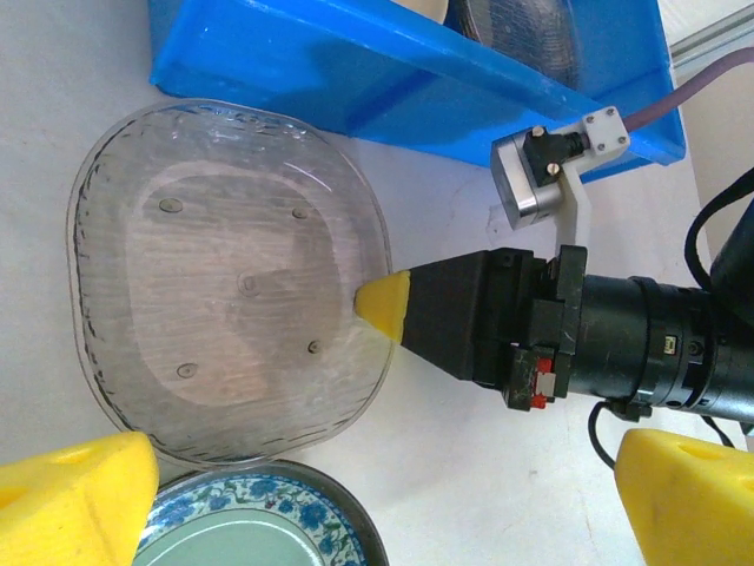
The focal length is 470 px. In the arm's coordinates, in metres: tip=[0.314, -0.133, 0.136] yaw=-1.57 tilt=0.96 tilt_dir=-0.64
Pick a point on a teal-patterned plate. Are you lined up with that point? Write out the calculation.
Teal-patterned plate: at (278, 513)
Spot straight below the gripper: (192, 434)
Gap right in the image ≈ 0.037 m
Gap up in the image ≈ -0.033 m
Image right, in the arm's axes = (cos(yaw), sin(yaw)) = (cos(-1.57), sin(-1.57)) = (0.001, -1.000)
Image up, in the arm's axes = (-sin(yaw), cos(yaw)) = (1.000, 0.001)
Move = gap right × image right + gap up × image up = 0.037 × (0.001, -1.000) + (-0.033) × (1.000, 0.001) = (-0.033, -0.037) m
Target = tip + move = (0.314, -0.133) + (-0.033, -0.037) = (0.281, -0.170) m
Length of the move = √((-0.033)² + (-0.037)²) = 0.050 m
Lined up (within 0.02 m)? 0.050 ≥ 0.02, so no
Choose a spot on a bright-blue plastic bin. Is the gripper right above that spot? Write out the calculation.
Bright-blue plastic bin: at (368, 70)
Spot straight below the gripper: (192, 434)
Gap right in the image ≈ 0.035 m
Gap up in the image ≈ 0.143 m
Image right, in the arm's axes = (cos(yaw), sin(yaw)) = (cos(-1.57), sin(-1.57)) = (0.001, -1.000)
Image up, in the arm's axes = (-sin(yaw), cos(yaw)) = (1.000, 0.001)
Move = gap right × image right + gap up × image up = 0.035 × (0.001, -1.000) + 0.143 × (1.000, 0.001) = (0.143, -0.035) m
Target = tip + move = (0.314, -0.133) + (0.143, -0.035) = (0.457, -0.168) m
Length of the move = √(0.143² + (-0.035)²) = 0.147 m
Lined up (within 0.02 m)? 0.147 ≥ 0.02, so no
